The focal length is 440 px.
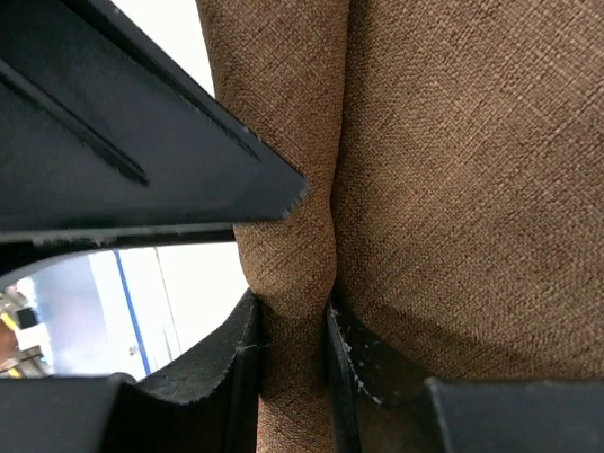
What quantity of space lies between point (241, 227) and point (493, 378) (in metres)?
0.078

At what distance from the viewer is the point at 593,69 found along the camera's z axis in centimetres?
8.3

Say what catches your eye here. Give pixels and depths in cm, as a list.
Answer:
- napkin (296, 295): 12.7 cm

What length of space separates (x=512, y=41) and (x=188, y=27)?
13.2 centimetres

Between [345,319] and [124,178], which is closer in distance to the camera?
[124,178]

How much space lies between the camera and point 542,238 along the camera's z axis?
0.310ft

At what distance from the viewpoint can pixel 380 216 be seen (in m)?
0.124

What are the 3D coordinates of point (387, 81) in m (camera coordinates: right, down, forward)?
(0.022, -0.038, 0.116)

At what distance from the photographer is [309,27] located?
0.112 m

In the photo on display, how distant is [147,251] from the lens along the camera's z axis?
0.267m

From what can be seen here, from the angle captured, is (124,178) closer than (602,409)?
No

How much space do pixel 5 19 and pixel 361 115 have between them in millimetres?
85

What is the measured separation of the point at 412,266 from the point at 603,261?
44 mm

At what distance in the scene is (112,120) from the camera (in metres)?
0.094

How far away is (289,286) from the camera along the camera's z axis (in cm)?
12.6

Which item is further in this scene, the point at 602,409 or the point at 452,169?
the point at 452,169

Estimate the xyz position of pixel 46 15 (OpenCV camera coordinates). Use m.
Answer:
(-0.053, -0.044, 0.092)

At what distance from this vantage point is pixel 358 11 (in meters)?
0.117
